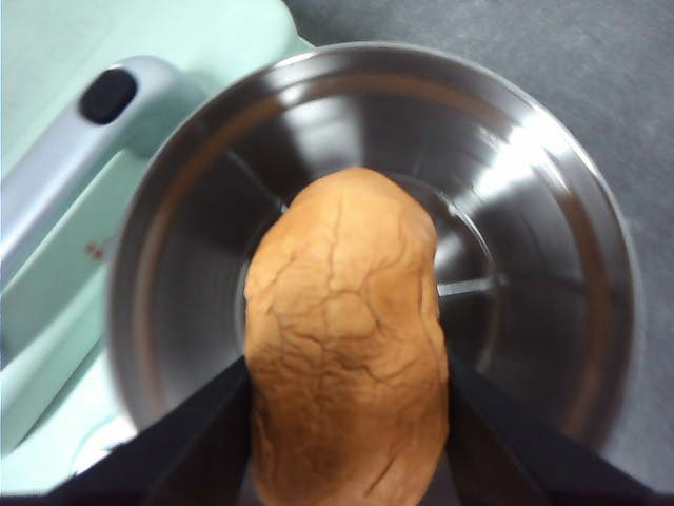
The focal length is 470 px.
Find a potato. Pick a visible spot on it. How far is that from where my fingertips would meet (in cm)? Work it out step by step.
Where the fingertips would meet: pixel (349, 365), depth ≈ 12.3 cm
Potato: pixel (348, 349), depth ≈ 10.4 cm
Forward = object depth - fingertip depth = 10.4 - 12.3 = -1.9 cm
Right of the fingertips ≈ 0.0 cm
Down from the fingertips ≈ -0.8 cm
Straight-line distance = √(forward² + right² + down²) = √((-1.9)² + 0.0² + (-0.8)²) = 2.1 cm
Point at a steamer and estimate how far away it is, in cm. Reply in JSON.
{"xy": [527, 170], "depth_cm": 15.1}
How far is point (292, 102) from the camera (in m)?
0.16
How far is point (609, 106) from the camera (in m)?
0.29
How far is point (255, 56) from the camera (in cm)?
20.2
